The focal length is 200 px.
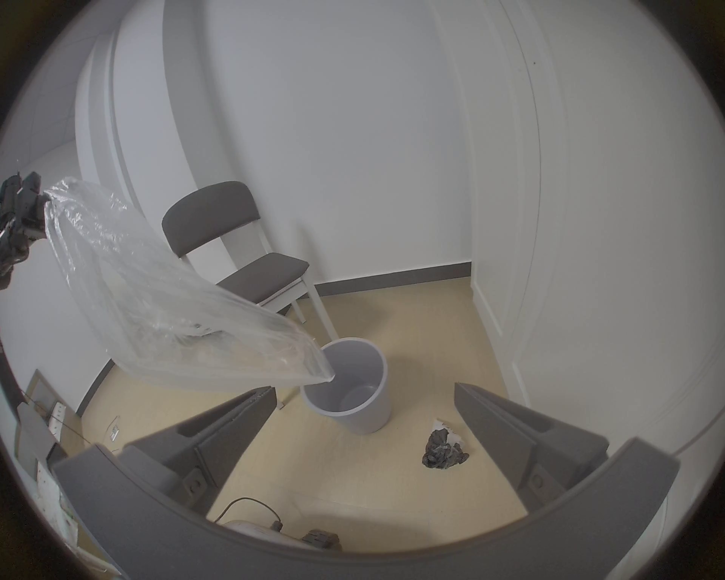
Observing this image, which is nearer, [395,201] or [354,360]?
[354,360]

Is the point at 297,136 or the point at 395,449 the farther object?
the point at 297,136

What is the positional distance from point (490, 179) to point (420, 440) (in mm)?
750

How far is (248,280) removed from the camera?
59.3cm

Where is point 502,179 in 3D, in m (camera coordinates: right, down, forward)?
(0.331, -0.261, 0.359)

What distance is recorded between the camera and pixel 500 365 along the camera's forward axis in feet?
1.804

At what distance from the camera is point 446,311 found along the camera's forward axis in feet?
2.808

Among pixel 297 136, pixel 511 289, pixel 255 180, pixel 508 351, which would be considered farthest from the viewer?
pixel 255 180

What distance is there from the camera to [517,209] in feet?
1.097

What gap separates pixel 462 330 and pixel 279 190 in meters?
1.081

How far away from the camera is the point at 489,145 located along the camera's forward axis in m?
0.363

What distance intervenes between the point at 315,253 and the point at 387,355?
674 millimetres

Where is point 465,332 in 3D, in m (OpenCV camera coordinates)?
(0.418, 0.173, 0.730)

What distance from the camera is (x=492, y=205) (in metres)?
0.455

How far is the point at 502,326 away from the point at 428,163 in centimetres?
70.7

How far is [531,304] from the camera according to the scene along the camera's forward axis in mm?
339

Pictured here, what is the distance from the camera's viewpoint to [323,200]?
2.920 feet

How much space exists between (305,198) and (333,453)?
1.056 meters

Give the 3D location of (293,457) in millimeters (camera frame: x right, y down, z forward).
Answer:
(-222, 536, 488)

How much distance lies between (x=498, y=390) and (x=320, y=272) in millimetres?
1029

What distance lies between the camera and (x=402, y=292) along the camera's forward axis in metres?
1.059

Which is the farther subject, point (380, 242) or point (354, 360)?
point (380, 242)

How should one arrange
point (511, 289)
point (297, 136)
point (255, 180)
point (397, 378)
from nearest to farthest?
point (511, 289) → point (397, 378) → point (297, 136) → point (255, 180)
